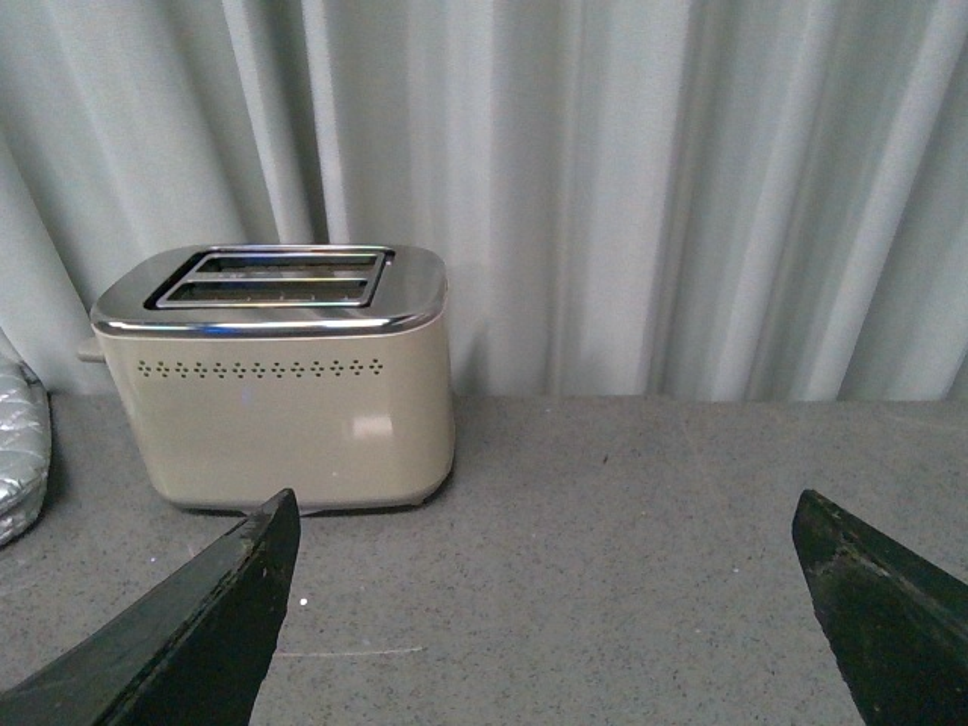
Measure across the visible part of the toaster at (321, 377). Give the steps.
Actual size ≈ 23.7 cm
Endpoints: (117, 384), (450, 374)
Size in the image = √((450 − 117)² + (384 − 374)²) = 333 px
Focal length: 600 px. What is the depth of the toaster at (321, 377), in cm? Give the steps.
Distance from the camera = focal length × actual size ÷ size in the image = 600 × 23.7 ÷ 333 = 42.7 cm
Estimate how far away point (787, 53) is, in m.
0.486
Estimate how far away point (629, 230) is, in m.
0.570
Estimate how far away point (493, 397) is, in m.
0.654
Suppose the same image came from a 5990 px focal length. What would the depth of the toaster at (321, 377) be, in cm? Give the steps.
Distance from the camera = focal length × actual size ÷ size in the image = 5990 × 23.7 ÷ 333 = 426.3 cm
